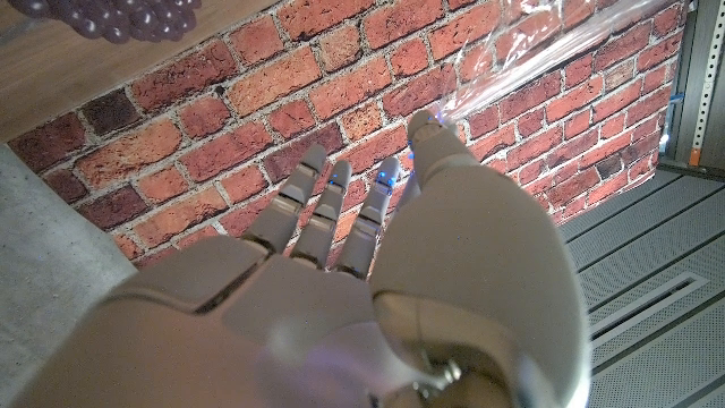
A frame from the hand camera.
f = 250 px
Query: Can you tell how far point (607,133) is from the camera? Roughly is fine.
Result: around 78 centimetres
Query: What distance separates point (173,119) from the camera? Roughly is fine.
Result: around 49 centimetres
Query: What's the straight distance from point (162,84) over to point (484,17)? Roughly is fine.
Result: around 67 centimetres
Query: Estimate the extra distance from the camera to point (484,17) compared with point (162,84). Roughly is fine.
Result: around 9 centimetres
Query: Based on this photo, what's the distance between point (329,95) and point (632,309)? Roughly is fine.
Result: around 167 centimetres
Query: What's the distance to point (195,153) from the camera position? Roughly is fine.
Result: around 52 centimetres
Query: Please report the distance between the lens and point (632,309). Roughly is fine.
Result: around 122 centimetres
